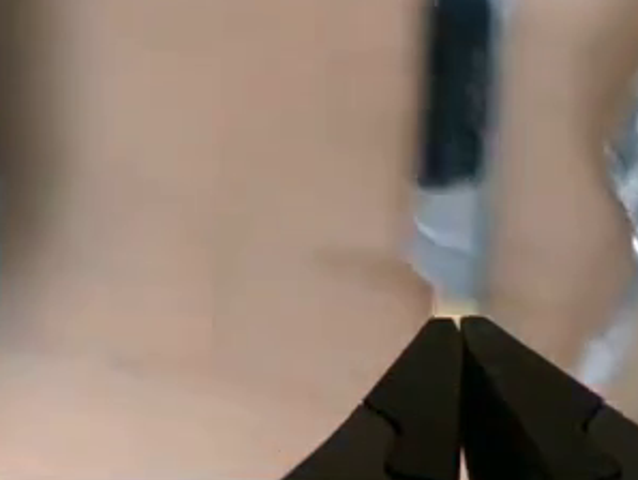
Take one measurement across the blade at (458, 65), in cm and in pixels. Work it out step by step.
Actual size: about 1.5 cm
Edges: (427, 62), (497, 69)
Apparent size = sqrt((497 - 427)^2 + (69 - 62)^2) = 70 px
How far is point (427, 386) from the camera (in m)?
0.08
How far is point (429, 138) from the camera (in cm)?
14.8
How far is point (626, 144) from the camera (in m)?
0.15
